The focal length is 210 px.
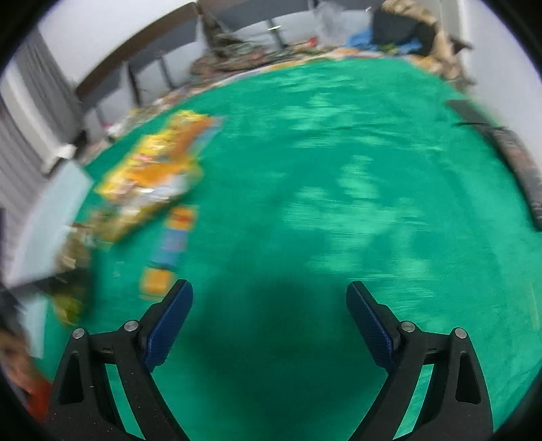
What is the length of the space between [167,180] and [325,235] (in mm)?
198

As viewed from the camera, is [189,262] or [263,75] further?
[263,75]

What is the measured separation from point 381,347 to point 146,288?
208 millimetres

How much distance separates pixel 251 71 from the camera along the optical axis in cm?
73.0

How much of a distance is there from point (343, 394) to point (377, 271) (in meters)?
0.091

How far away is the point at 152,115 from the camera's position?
80.3 cm

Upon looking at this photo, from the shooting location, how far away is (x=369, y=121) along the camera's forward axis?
229 mm

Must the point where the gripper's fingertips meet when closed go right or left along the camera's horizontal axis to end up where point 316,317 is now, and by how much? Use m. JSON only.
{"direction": "right", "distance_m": 0.032}

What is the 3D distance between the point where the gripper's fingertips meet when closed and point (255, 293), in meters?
0.031

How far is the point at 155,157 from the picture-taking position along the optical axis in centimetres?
30.8

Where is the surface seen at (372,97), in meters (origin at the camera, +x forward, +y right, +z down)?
(0.263, 0.169, -0.206)

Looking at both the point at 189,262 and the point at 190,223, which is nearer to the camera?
the point at 189,262

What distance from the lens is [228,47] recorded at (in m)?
0.847

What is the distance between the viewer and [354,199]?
0.173 meters

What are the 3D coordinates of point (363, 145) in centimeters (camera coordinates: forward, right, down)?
(20.7, 10.7, -9.0)

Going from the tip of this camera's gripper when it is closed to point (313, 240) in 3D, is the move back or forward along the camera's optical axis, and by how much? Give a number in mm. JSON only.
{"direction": "forward", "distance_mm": 35}

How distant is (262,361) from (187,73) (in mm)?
1342

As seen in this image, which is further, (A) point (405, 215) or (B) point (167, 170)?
(B) point (167, 170)

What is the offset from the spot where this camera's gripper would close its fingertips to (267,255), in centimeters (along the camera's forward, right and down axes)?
(3.9, -0.2, -1.1)

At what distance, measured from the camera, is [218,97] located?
424 mm

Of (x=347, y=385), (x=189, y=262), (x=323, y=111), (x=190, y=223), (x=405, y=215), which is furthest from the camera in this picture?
(x=323, y=111)

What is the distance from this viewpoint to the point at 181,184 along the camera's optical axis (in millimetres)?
212

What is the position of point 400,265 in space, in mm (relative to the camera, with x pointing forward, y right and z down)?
(132, 99, 30)

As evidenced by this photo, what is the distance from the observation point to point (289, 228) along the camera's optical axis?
0.176 meters

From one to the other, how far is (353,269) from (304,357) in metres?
0.072

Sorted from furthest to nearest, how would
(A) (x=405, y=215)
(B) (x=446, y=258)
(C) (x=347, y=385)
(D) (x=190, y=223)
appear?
(D) (x=190, y=223)
(A) (x=405, y=215)
(B) (x=446, y=258)
(C) (x=347, y=385)

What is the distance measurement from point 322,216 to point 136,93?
5.142ft
